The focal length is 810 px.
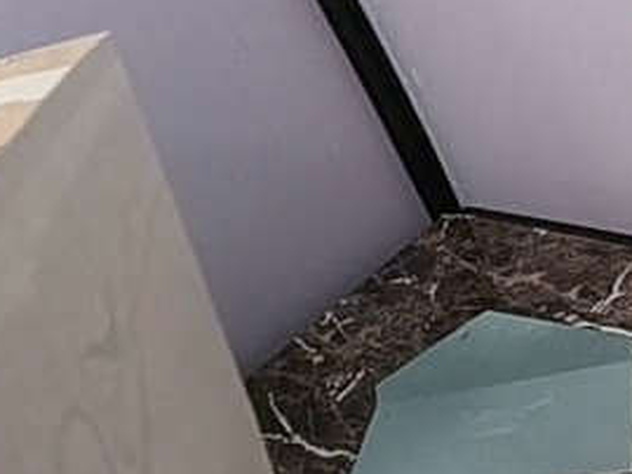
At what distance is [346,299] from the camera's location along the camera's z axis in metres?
0.84

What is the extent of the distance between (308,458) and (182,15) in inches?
17.43

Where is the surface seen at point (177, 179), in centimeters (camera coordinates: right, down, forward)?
(-13.6, -5.8, 78.8)

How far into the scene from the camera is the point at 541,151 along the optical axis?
0.76 m

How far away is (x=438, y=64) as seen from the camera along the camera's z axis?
2.661 ft

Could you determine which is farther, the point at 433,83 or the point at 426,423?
the point at 433,83

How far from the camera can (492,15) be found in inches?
27.68

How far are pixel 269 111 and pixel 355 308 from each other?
22.2cm

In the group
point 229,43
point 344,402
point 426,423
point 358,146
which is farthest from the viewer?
point 358,146

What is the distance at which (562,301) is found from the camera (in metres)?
0.66

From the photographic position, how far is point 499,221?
0.83 metres

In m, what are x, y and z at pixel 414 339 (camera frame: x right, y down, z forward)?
(0.090, 0.091, 0.722)

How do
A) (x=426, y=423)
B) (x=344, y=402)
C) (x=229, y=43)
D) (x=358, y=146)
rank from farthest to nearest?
(x=358, y=146), (x=229, y=43), (x=344, y=402), (x=426, y=423)

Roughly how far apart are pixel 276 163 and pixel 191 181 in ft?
0.32

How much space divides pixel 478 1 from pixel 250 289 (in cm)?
37.1

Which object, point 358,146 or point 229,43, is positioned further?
point 358,146

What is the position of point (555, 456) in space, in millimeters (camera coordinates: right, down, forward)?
(164, 143, 513)

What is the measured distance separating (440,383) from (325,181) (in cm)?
31.9

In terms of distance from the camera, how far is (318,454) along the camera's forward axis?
642 millimetres

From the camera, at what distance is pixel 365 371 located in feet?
2.34

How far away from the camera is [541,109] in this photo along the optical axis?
0.73 meters

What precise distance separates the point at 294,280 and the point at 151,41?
11.55 inches
